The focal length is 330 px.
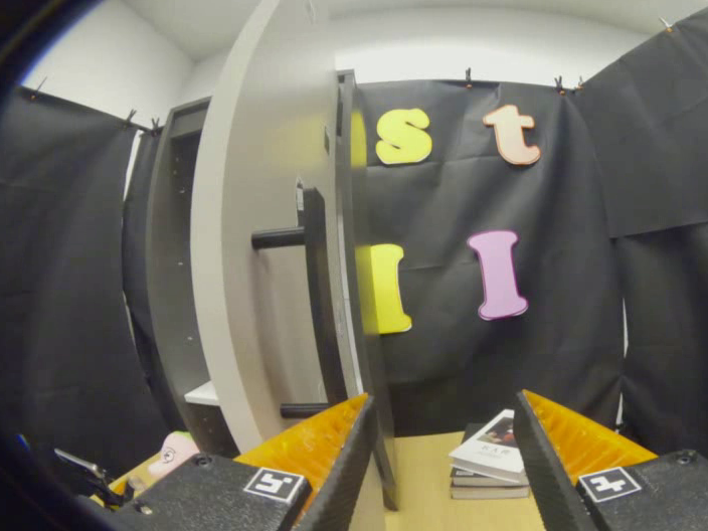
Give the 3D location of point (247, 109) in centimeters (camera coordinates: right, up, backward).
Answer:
(-5.6, 8.2, -13.1)

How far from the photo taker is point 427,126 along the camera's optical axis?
2.943 ft

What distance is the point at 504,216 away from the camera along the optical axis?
826mm

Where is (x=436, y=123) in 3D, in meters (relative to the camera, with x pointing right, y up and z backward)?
(0.232, 0.509, -0.893)

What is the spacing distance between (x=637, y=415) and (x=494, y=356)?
1.757ft

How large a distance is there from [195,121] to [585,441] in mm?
637

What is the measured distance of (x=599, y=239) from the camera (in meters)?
0.73

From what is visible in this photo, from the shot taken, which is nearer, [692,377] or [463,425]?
[692,377]

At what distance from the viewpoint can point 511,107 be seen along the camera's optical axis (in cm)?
85.0

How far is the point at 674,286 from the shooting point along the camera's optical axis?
1.623 ft

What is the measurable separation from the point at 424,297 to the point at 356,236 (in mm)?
471

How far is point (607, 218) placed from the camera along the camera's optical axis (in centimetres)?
73.0

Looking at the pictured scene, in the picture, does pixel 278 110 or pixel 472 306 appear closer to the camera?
pixel 278 110

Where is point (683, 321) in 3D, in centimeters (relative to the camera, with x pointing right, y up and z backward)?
(78.4, -15.8, -46.1)

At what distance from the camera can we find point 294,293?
20.9cm

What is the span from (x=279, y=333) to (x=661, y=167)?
36.24 inches

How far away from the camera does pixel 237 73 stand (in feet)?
0.39

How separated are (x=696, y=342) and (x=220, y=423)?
1.08 m

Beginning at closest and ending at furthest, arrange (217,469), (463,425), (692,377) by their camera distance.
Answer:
(217,469) → (692,377) → (463,425)

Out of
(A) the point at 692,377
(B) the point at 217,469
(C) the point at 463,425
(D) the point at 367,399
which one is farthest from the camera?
(C) the point at 463,425

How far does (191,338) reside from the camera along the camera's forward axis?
0.50 meters

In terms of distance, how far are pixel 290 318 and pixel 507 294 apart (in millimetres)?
761
